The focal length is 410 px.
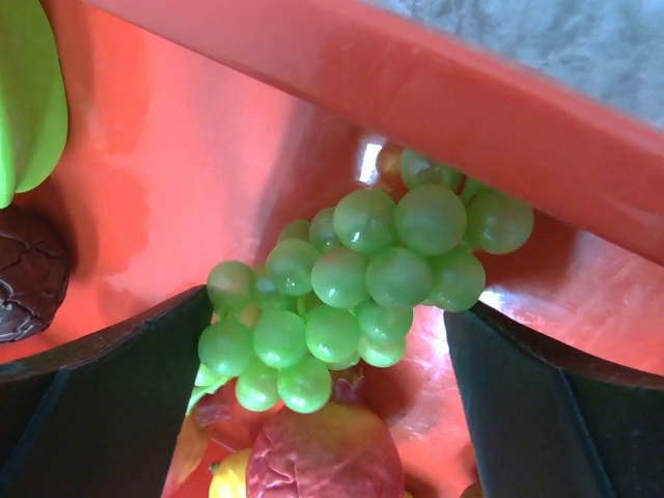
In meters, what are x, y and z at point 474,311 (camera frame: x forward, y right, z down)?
(0.118, 0.039, 0.019)

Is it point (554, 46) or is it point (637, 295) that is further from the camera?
point (637, 295)

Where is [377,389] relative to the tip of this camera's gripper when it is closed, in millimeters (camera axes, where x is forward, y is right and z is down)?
(43, 23, 49)

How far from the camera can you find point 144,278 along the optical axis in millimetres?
205

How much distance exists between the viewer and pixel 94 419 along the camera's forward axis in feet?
0.263

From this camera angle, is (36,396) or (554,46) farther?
(554,46)

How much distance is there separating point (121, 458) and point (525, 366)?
9.0 centimetres

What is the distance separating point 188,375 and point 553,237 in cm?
12.4

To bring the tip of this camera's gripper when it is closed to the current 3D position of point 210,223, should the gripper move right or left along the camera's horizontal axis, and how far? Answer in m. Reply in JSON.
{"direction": "left", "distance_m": 0.050}

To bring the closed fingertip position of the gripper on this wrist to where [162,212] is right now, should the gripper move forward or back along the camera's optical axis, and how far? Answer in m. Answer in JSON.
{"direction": "forward", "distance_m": 0.028}

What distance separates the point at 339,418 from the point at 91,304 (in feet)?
0.532

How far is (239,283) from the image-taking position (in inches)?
5.74

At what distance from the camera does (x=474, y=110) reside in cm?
5.0

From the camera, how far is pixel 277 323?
0.449 feet

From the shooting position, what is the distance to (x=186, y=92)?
14.4 cm

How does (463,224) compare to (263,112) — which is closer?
(463,224)

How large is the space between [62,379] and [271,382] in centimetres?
7.9

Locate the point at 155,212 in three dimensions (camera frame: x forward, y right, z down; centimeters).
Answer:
(17.9, -8.2, -1.5)

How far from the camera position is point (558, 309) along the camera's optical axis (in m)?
0.141

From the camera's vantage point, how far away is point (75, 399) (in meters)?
0.074

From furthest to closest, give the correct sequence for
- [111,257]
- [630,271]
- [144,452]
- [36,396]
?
[111,257] → [630,271] → [144,452] → [36,396]

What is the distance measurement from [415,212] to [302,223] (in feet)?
0.178

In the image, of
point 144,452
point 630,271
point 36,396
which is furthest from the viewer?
point 630,271

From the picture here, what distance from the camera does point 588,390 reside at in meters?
0.063

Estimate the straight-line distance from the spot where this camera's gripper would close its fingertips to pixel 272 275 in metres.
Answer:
0.024

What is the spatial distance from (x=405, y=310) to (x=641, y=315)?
79 mm

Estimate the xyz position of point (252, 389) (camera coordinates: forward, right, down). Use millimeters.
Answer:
(142, -31, 50)
